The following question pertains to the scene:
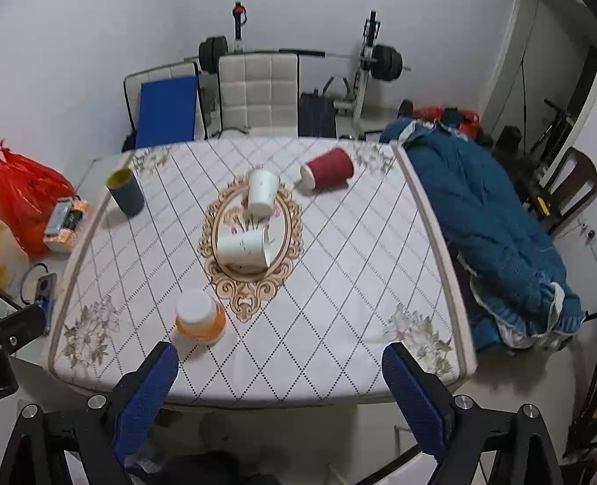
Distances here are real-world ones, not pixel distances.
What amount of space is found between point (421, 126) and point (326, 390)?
1.76 m

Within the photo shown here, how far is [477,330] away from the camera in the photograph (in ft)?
3.25

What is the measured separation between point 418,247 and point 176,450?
3.729 ft

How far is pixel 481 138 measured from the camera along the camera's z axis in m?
2.12

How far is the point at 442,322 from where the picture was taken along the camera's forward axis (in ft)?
1.53

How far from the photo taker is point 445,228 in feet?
4.05

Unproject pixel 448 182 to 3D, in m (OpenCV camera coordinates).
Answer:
(0.831, -0.350, 1.313)

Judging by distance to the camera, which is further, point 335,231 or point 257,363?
point 335,231

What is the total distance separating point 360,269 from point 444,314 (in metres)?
0.20

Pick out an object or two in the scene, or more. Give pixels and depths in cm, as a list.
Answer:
- dark teal cup (126, 191): 50.5 cm
- orange cup (199, 316): 35.5 cm
- white cup (261, 191): 55.1 cm
- red cup (327, 169): 60.4 cm

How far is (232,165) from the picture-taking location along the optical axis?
0.68 m

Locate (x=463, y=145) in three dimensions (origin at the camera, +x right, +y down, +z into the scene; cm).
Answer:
(111.7, -67.6, 149.8)

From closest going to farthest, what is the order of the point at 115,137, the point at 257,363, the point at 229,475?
the point at 257,363 < the point at 229,475 < the point at 115,137

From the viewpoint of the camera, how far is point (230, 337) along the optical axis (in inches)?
16.74

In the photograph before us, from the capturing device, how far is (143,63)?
1138 millimetres

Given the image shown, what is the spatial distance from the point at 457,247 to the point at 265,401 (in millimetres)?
1172

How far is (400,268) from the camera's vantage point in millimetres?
533

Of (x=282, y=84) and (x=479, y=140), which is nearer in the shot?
(x=282, y=84)
